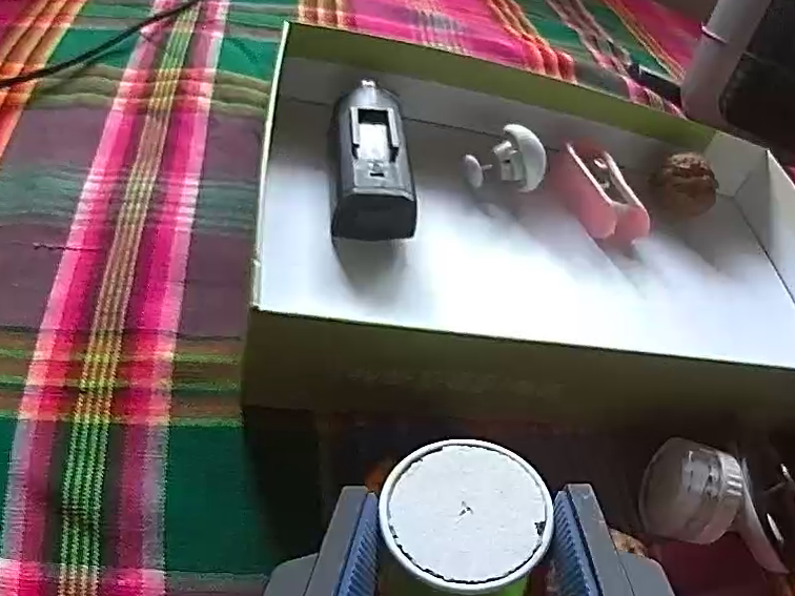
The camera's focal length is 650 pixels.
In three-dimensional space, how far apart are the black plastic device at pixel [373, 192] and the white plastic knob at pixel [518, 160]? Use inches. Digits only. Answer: 2.7
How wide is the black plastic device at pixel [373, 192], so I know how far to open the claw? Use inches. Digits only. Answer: 1.0
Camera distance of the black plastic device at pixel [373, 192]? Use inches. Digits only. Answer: 7.5
